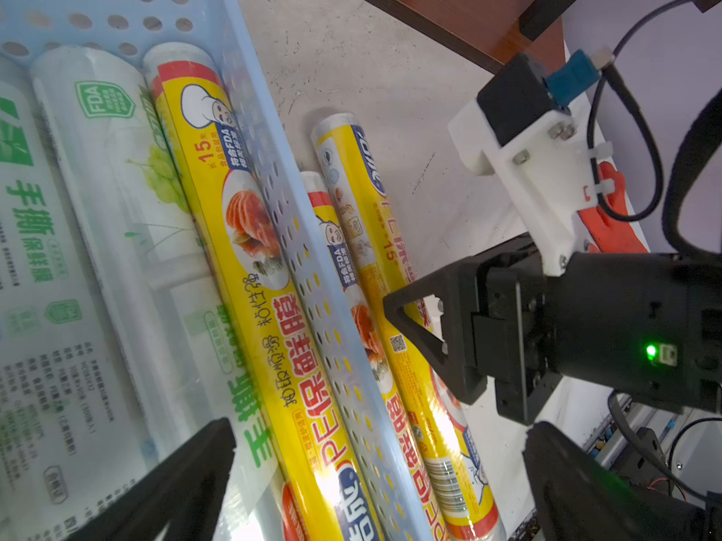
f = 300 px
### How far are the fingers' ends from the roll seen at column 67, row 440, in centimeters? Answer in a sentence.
The straight-line distance between the gripper tips and the roll seen at column 67, row 440 is 13.1 centimetres.

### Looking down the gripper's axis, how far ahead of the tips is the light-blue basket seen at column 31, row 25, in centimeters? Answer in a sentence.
Depth-wise, along the approach, the light-blue basket seen at column 31, row 25 lies in front of the fingers by 11.1 centimetres.

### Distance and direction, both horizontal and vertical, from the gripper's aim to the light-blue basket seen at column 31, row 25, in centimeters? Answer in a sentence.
Aligning the claw with the light-blue basket seen at column 31, row 25 in the gripper's frame takes 16.4 centimetres to the left and 11.8 centimetres up.

